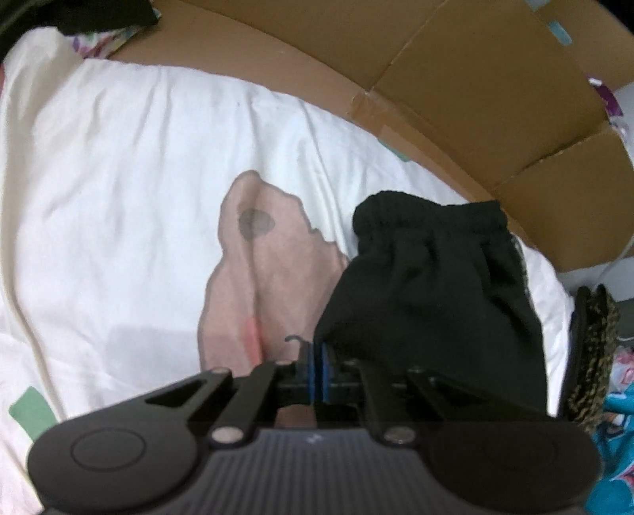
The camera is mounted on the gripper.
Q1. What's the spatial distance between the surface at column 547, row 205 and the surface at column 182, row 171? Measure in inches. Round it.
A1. approximately 17 in

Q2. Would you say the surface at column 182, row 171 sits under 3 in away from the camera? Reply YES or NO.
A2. NO

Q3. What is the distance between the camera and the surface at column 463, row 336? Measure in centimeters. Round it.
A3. approximately 20 cm

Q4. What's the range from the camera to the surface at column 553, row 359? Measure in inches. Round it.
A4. approximately 12 in

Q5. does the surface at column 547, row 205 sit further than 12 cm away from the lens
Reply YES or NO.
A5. YES

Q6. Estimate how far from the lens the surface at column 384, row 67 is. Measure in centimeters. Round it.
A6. approximately 25 cm

